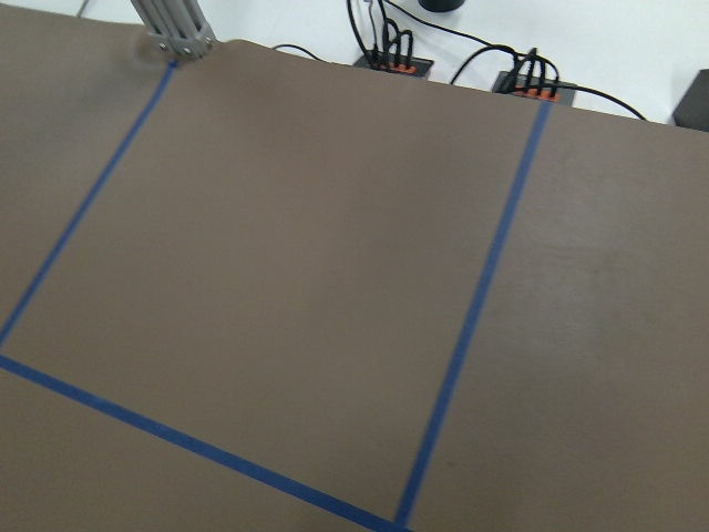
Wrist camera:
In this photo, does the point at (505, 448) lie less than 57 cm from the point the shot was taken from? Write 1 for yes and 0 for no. 1
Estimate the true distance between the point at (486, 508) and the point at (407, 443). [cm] Around 6.8 cm.
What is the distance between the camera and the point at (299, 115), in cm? It's 49.6 cm away.
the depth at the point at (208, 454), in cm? Roughly 38.4 cm from the viewpoint.
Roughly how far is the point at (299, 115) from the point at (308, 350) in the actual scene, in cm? About 23.1 cm.
